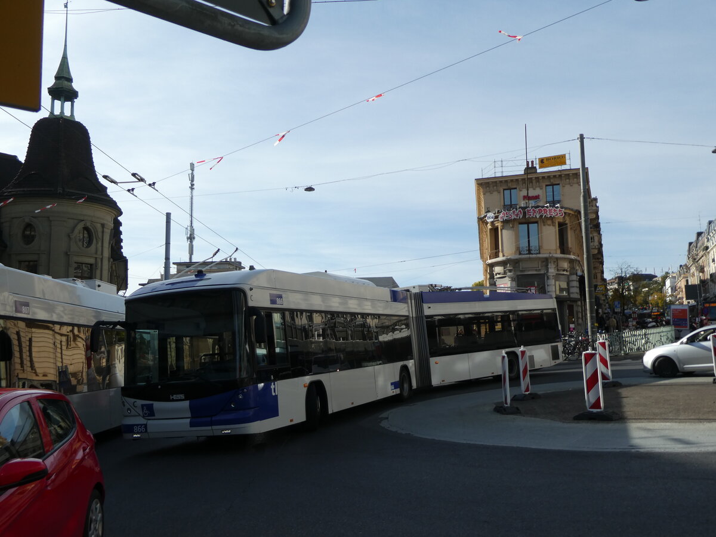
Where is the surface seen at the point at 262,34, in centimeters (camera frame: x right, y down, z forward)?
(-34, -83, 252)

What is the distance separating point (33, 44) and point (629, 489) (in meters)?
6.70

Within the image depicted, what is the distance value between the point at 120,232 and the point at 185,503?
47.3 meters

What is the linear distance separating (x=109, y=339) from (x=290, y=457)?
6.21 m

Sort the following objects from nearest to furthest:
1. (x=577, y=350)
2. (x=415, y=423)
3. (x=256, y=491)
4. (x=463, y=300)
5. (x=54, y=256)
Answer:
(x=256, y=491)
(x=415, y=423)
(x=463, y=300)
(x=577, y=350)
(x=54, y=256)

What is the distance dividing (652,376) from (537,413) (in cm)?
894

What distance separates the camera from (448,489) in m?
7.54

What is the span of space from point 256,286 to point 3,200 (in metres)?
36.1

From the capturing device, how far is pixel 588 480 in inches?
301

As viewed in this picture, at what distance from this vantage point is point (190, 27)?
2.36 m

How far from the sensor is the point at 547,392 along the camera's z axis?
58.4 ft

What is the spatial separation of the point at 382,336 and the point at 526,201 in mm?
42044

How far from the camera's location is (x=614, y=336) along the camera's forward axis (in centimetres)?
3469

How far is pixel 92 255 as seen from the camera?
143 feet

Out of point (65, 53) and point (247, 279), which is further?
point (65, 53)

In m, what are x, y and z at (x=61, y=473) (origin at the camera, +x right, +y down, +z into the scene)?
(-1.95, 1.35, 4.67)

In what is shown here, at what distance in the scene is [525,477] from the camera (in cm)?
796

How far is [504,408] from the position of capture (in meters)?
14.1

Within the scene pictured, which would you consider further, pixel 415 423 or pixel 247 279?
pixel 415 423

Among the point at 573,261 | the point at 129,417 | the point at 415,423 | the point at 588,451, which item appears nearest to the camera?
the point at 588,451

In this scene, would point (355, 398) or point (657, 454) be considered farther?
point (355, 398)

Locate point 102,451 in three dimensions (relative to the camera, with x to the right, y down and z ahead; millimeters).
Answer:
(-4591, 3291, 12758)

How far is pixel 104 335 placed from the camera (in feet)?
48.0
